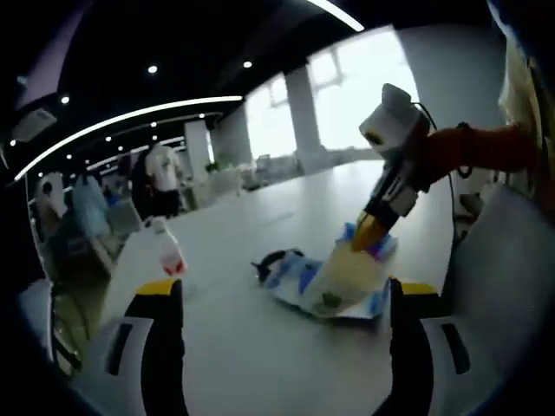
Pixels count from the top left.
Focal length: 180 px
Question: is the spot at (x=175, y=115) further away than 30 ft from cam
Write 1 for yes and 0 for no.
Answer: 0

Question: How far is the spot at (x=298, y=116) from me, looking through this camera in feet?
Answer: Approx. 10.1 ft

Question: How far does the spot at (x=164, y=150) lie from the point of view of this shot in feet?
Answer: Approx. 7.0 ft

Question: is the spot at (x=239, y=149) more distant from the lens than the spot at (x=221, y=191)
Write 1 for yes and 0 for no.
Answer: 1

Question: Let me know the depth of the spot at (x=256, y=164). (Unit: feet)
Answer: Approx. 11.1 ft

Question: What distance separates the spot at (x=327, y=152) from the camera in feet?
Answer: Approx. 6.3 ft

